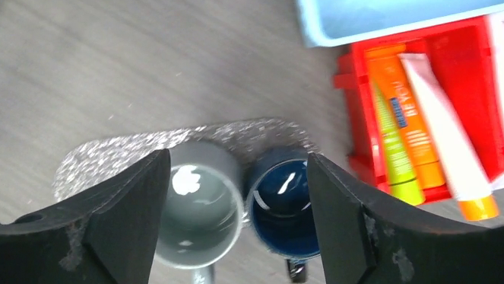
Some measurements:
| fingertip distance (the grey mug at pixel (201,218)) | 0.235 m |
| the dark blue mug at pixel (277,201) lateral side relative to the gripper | right |
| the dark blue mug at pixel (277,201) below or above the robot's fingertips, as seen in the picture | below |
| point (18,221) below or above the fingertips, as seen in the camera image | below |
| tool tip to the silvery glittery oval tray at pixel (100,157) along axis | 0.112 m |
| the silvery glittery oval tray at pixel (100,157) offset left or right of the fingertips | left by 0.151 m |
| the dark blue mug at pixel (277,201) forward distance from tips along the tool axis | 0.074 m |
